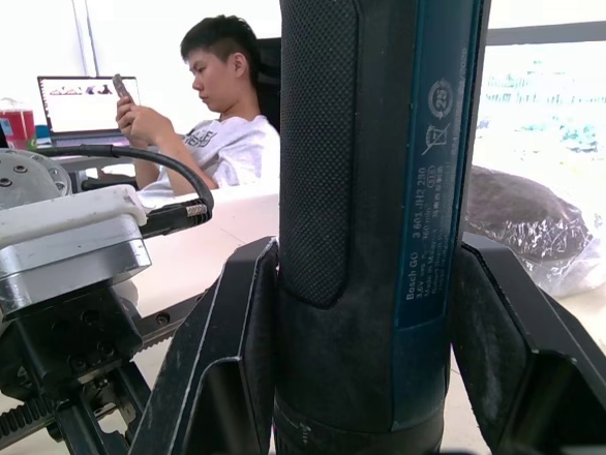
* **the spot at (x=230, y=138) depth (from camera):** 39.1 in.
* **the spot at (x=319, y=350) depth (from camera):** 3.0 in.
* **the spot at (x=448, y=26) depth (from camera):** 2.4 in.
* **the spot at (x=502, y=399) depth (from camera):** 2.5 in.
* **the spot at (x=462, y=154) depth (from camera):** 2.7 in.
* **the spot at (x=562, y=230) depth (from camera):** 14.4 in.
